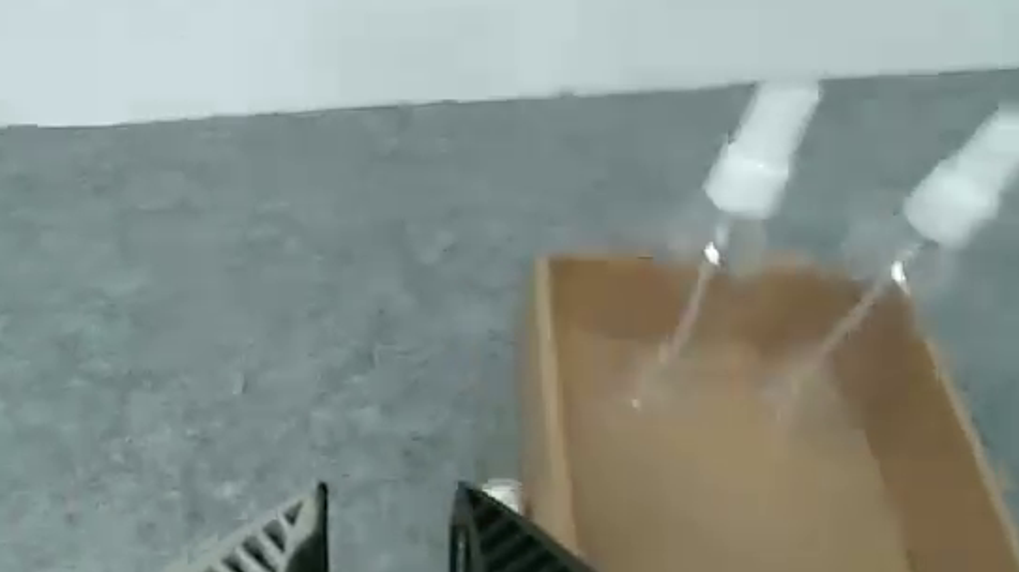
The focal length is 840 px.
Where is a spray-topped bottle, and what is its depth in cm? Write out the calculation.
Pixel: (956, 201)
Endpoints: (879, 235), (934, 286)
Apparent size = √((934 - 879)² + (286 - 235)²) = 75 px
True size ≈ 2.7 cm
Distance = focal length × true size / apparent size = 840 × 2.7 / 75 = 30.2 cm
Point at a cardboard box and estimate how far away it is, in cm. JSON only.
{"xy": [834, 537], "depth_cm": 33.5}
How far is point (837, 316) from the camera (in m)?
0.378
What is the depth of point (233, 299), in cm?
39.6
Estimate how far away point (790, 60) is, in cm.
52.6
